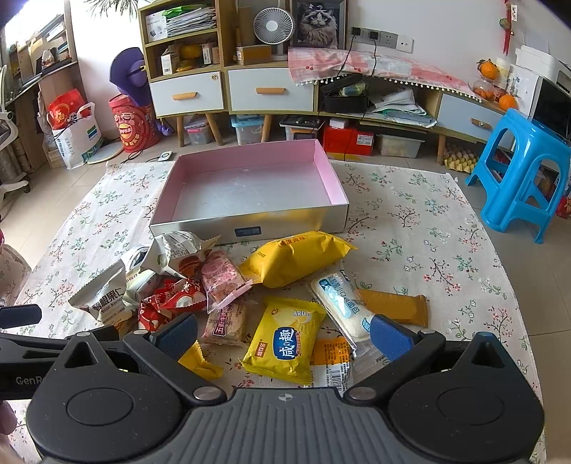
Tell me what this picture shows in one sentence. A black robotic gripper is positioned by a group of assorted packets and an empty bin on a patterned table in a cluttered room.
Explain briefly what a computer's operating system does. It manages the computer's hardware and lets other programs run.
distance camera point (439, 237) That's 340mm.
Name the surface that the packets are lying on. They are on a table with a light, floral-patterned cover.
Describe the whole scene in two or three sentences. A table with a speckled floral cover holds a pile of colourful snack packets in front of an empty, shallow bin with a pinkish inside. Black gripper parts with blue pads reach in from the bottom of the view. Behind the table are a desk with drawers, a small fan, plastic tubs and a blue stool.
Of the empty pink-lined silver box @ (249, 188) and the big yellow bag @ (296, 257), which sits deeper in the scene? The empty pink-lined silver box, it's more distant.
